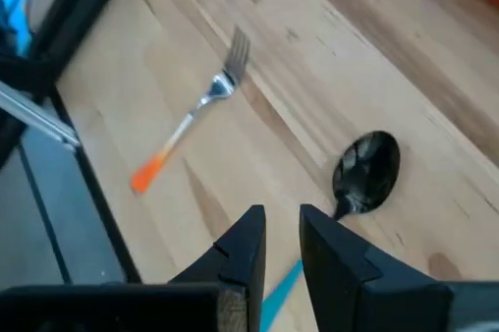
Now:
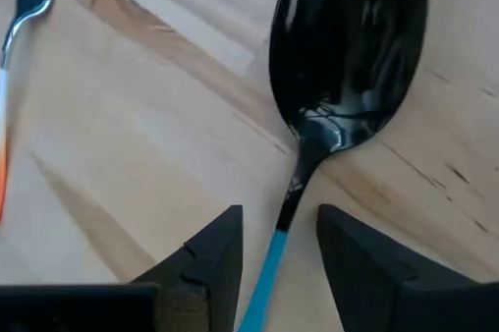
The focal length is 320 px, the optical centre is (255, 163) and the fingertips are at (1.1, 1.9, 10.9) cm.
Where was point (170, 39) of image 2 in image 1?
[287, 134]
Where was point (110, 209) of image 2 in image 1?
[222, 203]
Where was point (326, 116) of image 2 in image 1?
[352, 198]
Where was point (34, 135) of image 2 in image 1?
[191, 151]
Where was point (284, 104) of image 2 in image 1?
[335, 186]
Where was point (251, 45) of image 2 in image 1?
[328, 154]
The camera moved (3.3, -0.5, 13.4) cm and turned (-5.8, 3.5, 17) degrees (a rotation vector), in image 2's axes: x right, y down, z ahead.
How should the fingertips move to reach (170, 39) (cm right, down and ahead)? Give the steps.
In image 1: (287, 134)
Lens distortion: small
Without the rotation = (287, 134) rotated by (5.8, -3.5, -17) degrees = (253, 96)
Disparity in x = 253 - 170 = 83 px
Pixels from centre = 253 - 255 = -2 px
Depth = (focal length * move right - pixels from centre * move ahead) / disparity = (320 * 3.3 - (-2) * 13.4) / 83 = (1056 - (-26.8)) / 83 = 1082.8 / 83 = 13.0 cm
Right of the camera = (x - centre x) * depth / focal length = (170 - 255) * 13.0 / 320 = -3.5 cm
Down from the camera = (y - centre y) * depth / focal length = (39 - 163) * 13.0 / 320 = -5.0 cm
Offset = (right, down, depth) - fingertips = (-3.5, -5.0, 13.0) - (1.1, 1.9, 10.9) = (-4.6, -6.9, 2.1) cm
Is that point where the fingertips would close? no
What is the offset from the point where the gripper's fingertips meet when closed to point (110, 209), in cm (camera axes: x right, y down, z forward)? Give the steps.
In image 1: (222, 203)
Lens distortion: small
Without the rotation = (222, 203) rotated by (5.8, -3.5, -17) degrees = (211, 182)
Disparity in x = 211 - 110 = 101 px
Pixels from centre = 211 - 255 = -44 px
Depth = (focal length * move right - pixels from centre * move ahead) / disparity = (320 * 3.3 - (-44) * 13.4) / 101 = (1056 - (-589.6)) / 101 = 1645.6 / 101 = 16.3 cm
Right of the camera = (x - centre x) * depth / focal length = (110 - 255) * 16.3 / 320 = -7.4 cm
Down from the camera = (y - centre y) * depth / focal length = (209 - 163) * 16.3 / 320 = 2.3 cm
Offset = (right, down, depth) - fingertips = (-7.4, 2.3, 16.3) - (1.1, 1.9, 10.9) = (-8.5, 0.4, 5.4) cm
Is that point where the fingertips would close? no
